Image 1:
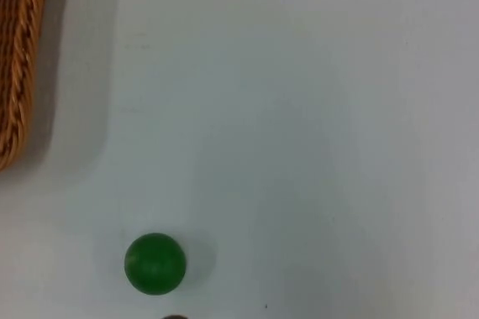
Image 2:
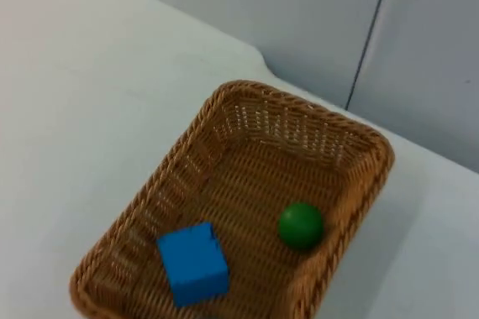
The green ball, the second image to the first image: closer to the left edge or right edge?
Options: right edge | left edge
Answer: left edge
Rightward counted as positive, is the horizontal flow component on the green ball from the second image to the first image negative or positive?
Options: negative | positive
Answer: negative
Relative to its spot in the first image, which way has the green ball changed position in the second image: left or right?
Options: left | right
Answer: right
